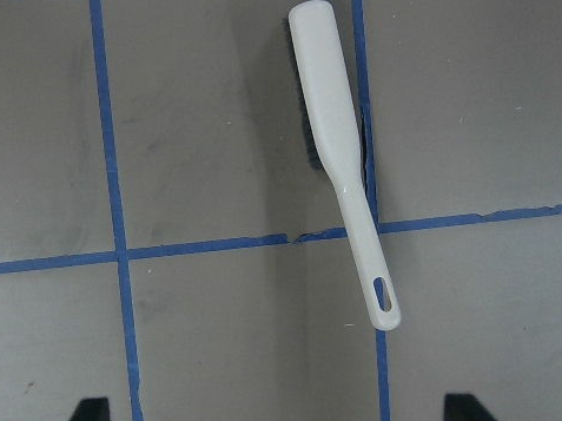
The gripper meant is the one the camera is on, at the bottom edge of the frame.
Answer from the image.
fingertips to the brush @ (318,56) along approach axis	30.4 cm
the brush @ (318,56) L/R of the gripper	right
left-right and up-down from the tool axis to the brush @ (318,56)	right 5.7 cm, up 15.8 cm
